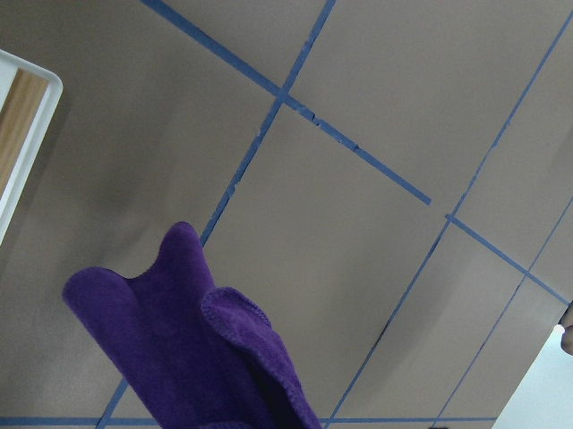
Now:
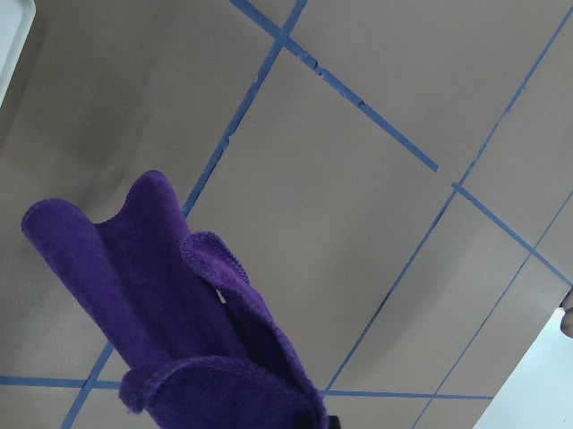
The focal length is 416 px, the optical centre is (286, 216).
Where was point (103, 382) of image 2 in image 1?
[116, 418]
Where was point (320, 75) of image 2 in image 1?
[318, 125]
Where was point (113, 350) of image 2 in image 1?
[128, 388]
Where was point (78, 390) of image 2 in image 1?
[93, 427]
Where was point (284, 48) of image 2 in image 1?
[283, 104]
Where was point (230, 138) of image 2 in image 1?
[236, 186]
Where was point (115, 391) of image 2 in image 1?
[128, 426]
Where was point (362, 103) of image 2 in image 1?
[356, 147]
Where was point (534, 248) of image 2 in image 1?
[528, 270]
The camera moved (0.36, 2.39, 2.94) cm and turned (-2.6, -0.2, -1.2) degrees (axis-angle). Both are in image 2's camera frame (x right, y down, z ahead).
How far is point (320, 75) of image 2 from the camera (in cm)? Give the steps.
Match in image 1: (318, 125)
Lens distortion: small
Without the rotation = (318, 125) rotated by (2.6, 0.2, 1.2) degrees = (322, 106)
Parallax in y = 106 - 75 = 31 px
Pixels from centre = 106 - 216 = -110 px
Depth = (focal length · move down - pixels from centre · move ahead) / parallax = (416 · 2.39 - (-110) · 2.94) / 31 = (994.24 - (-323.4)) / 31 = 1317.64 / 31 = 42.5 cm
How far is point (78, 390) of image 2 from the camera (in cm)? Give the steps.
Match in image 1: (93, 427)
Lens distortion: small
Without the rotation = (93, 427) rotated by (2.6, 0.2, 1.2) degrees = (95, 400)
Parallax in x = 95 - 78 = 17 px
Pixels from centre = 95 - 286 = -191 px
Depth = (focal length · move right - pixels from centre · move ahead) / parallax = (416 · 0.36 - (-191) · 2.94) / 17 = (149.76 - (-561.54)) / 17 = 711.3 / 17 = 41.8 cm
